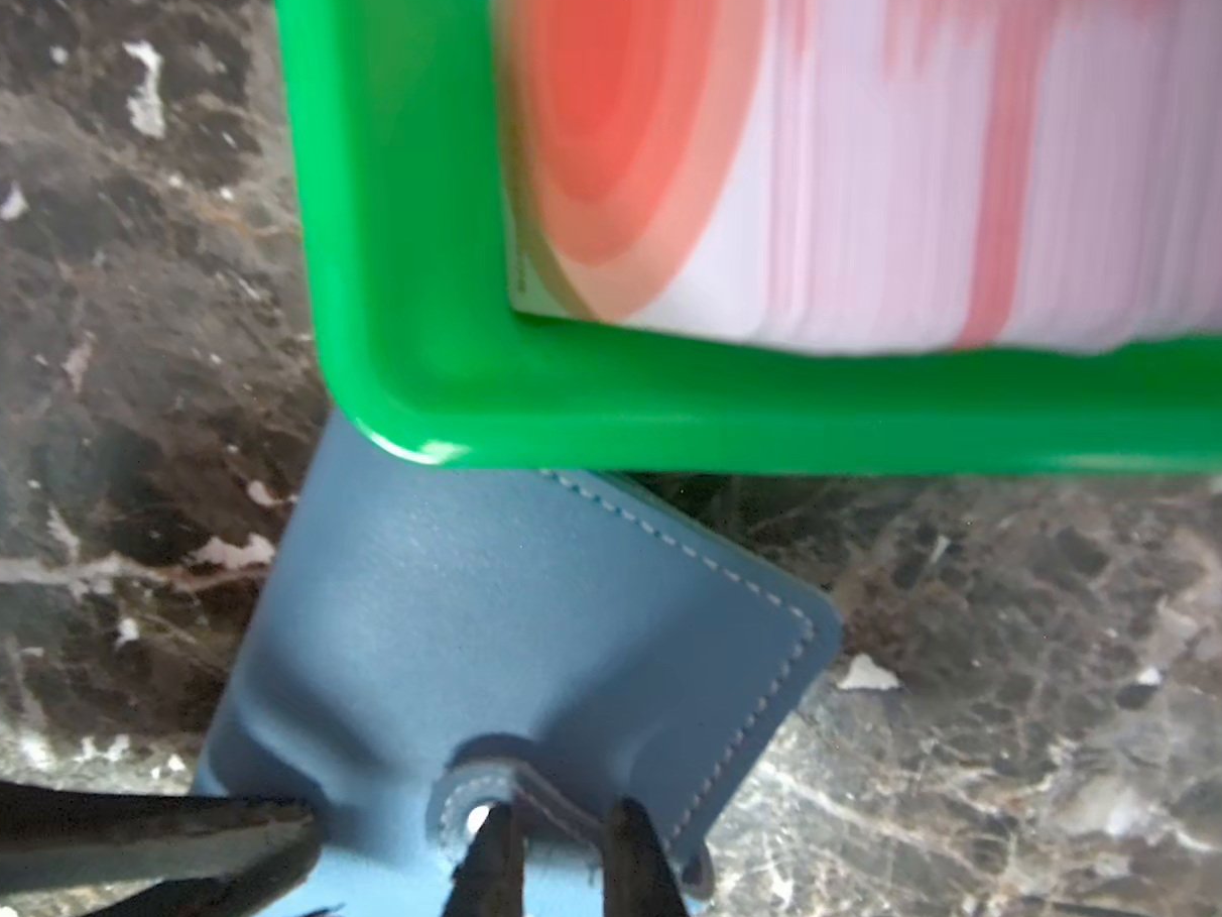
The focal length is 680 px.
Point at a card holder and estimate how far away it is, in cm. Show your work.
Pixel: (509, 619)
Opposite edges: (240, 648), (709, 831)
Span in the image = √((709 − 240)² + (831 − 648)²) = 503 px
True span ≈ 7.5 cm
Depth = focal length × true span ÷ span in the image = 680 × 7.5 ÷ 503 = 10.1 cm
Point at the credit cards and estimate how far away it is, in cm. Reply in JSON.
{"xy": [961, 85], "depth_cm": 4.6}
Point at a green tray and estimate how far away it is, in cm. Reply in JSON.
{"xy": [393, 139], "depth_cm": 6.7}
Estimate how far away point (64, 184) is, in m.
0.110
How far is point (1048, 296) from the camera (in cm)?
4.9
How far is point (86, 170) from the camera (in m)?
0.108
